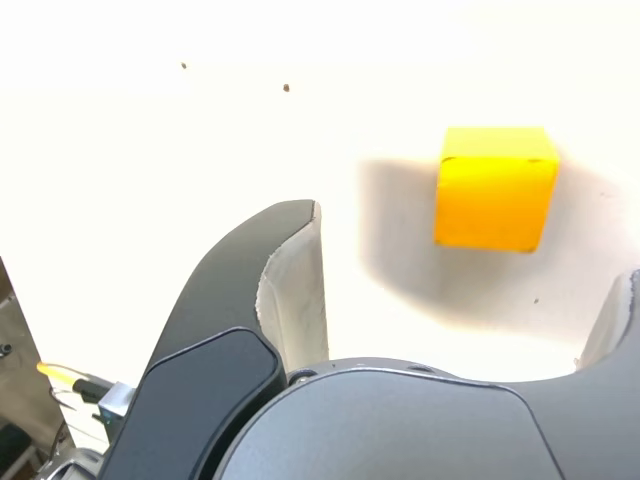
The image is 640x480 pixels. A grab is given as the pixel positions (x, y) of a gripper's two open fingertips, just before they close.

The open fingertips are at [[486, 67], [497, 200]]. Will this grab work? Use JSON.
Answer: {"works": false, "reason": "finger_hits_object"}

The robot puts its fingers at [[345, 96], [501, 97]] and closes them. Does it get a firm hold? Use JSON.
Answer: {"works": false, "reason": "slips"}

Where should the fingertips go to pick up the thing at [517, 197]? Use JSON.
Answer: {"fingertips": [[415, 169], [566, 182]]}

